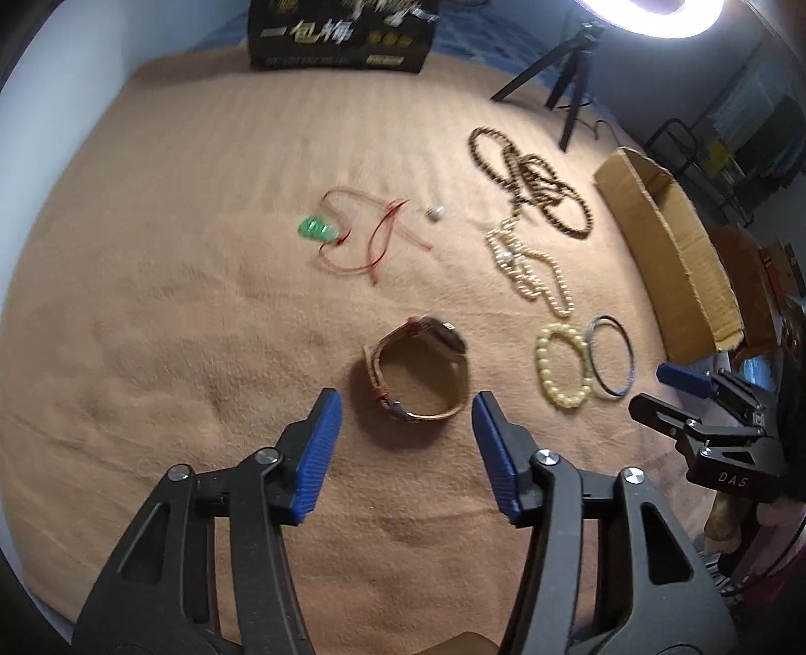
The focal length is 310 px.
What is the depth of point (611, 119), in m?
0.510
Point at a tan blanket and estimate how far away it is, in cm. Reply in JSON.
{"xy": [175, 324], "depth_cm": 15.6}
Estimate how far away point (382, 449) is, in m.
0.161
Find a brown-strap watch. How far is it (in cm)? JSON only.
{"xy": [438, 335], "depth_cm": 16.9}
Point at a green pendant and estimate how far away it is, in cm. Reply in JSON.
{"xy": [315, 228], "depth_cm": 20.1}
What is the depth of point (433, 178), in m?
0.244
